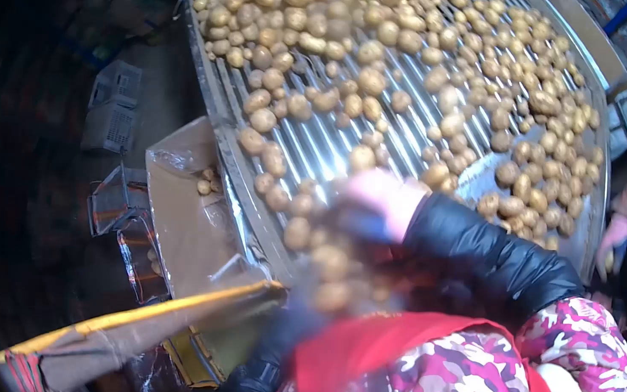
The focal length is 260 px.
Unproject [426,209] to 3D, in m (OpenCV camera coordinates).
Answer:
(0.141, 0.018, 0.308)

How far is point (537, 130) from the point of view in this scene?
1.433ft

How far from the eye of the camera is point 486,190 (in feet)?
1.543

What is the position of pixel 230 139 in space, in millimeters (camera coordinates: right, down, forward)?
(-179, -117, 533)

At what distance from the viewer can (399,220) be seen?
1.053 ft

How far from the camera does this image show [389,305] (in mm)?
474

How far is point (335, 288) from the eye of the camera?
0.382 metres

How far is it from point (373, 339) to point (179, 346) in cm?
89.3

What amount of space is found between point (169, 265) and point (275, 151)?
431mm

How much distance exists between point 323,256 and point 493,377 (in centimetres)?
29.2

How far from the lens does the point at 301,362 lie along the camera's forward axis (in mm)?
256

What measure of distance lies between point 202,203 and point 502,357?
885 millimetres

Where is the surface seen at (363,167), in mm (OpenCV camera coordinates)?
(91, -51, 467)

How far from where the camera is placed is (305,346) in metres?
0.289

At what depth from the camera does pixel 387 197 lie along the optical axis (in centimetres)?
32.8

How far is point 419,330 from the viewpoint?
0.767 ft
